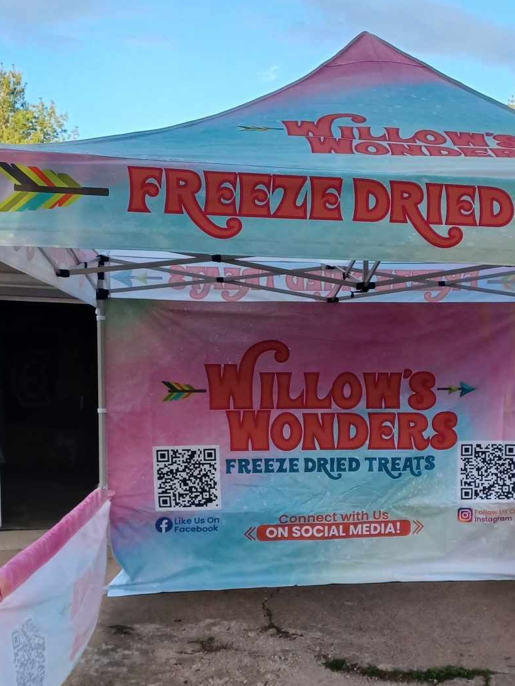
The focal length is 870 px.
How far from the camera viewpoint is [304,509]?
5.87m

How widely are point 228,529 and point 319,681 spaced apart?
66.2 inches

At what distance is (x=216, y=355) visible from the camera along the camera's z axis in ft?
19.4

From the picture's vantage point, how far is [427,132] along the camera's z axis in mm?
4123

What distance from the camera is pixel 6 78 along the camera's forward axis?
40089mm

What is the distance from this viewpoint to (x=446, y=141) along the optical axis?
4.04m

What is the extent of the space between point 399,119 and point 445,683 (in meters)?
2.84

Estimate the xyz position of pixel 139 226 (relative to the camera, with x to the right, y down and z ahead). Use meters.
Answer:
(-0.41, -0.40, 3.19)

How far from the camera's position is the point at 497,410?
6065 millimetres

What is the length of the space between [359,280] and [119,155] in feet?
9.07

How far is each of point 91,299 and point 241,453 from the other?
1.40 metres

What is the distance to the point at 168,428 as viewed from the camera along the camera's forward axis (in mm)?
5860

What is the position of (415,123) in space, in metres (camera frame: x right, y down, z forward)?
(0.77, -1.05, 4.29)

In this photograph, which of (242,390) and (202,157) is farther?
(242,390)

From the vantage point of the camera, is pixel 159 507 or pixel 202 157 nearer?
pixel 202 157

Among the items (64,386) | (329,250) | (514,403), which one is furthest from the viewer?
(64,386)

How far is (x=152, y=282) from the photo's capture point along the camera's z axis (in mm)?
6098

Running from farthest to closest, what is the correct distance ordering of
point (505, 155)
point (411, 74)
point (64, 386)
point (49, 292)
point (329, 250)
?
point (64, 386) → point (49, 292) → point (411, 74) → point (505, 155) → point (329, 250)

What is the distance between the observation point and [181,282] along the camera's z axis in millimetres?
5638

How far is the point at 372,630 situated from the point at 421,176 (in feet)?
10.1

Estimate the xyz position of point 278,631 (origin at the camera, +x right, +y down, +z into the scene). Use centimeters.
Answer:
(12, 179, 523)

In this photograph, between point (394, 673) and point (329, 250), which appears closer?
point (329, 250)

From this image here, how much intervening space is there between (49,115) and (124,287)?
3742 centimetres
